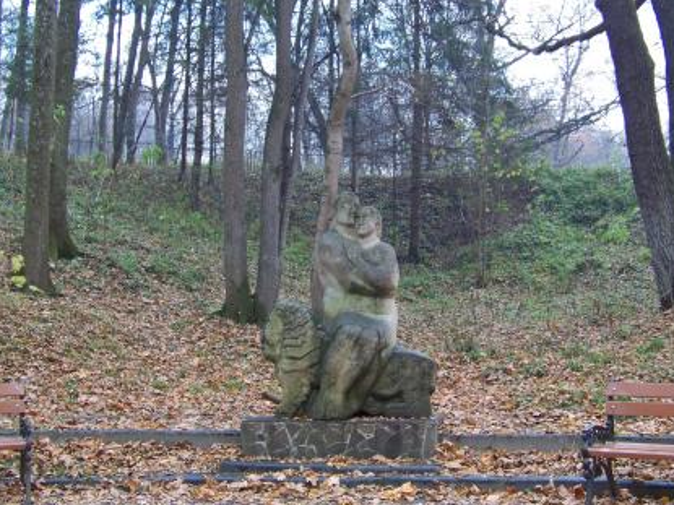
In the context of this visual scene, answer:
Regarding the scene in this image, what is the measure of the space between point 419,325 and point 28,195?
25.3 ft

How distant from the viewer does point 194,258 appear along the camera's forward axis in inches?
833

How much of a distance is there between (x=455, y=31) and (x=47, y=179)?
29.5 ft

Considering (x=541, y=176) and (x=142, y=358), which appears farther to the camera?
(x=541, y=176)

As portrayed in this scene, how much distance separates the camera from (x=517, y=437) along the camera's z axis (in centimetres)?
812

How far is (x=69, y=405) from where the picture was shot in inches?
413

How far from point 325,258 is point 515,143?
1011 centimetres

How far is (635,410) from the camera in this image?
20.9ft

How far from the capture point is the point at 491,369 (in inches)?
494

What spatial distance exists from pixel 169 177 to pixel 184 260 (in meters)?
7.82

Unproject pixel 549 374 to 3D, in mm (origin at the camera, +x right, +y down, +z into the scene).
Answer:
(2729, 1562, 11720)

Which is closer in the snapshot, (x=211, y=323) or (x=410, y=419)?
(x=410, y=419)

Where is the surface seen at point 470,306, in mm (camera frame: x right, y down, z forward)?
(2925, 1177, 20076)

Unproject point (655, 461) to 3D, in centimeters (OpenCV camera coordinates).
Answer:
(252, 166, 724)

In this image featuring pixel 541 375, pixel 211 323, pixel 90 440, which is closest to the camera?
pixel 90 440

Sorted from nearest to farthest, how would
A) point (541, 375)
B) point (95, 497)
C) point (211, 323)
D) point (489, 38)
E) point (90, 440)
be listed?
point (95, 497) → point (90, 440) → point (541, 375) → point (211, 323) → point (489, 38)

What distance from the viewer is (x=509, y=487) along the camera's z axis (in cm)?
676

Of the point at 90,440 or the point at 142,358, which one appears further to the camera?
the point at 142,358

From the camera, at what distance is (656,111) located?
542 inches

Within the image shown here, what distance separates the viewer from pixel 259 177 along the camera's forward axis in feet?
97.4

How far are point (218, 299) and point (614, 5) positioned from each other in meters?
9.36

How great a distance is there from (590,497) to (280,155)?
39.7ft

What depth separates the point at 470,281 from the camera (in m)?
23.9
